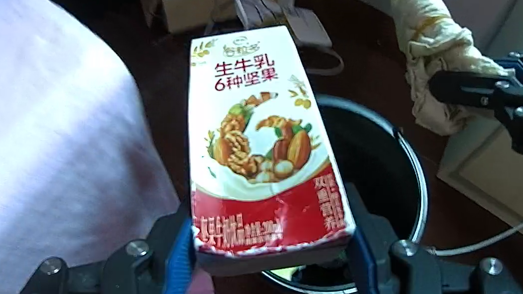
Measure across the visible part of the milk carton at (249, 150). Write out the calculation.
Real span ≈ 4.9 cm
Opposite edges: (189, 160), (328, 139)
Span in the image = sqrt((328 - 189)^2 + (160 - 139)^2) = 141 px
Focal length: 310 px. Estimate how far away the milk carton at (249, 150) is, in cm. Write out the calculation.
Depth = focal length * real span / span in the image = 310 * 4.9 / 141 = 10.8 cm
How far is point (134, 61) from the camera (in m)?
0.732
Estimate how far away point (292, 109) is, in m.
0.114
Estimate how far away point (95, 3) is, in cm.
85.2
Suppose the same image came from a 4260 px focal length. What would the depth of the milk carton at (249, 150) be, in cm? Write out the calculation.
Depth = focal length * real span / span in the image = 4260 * 4.9 / 141 = 148.0 cm
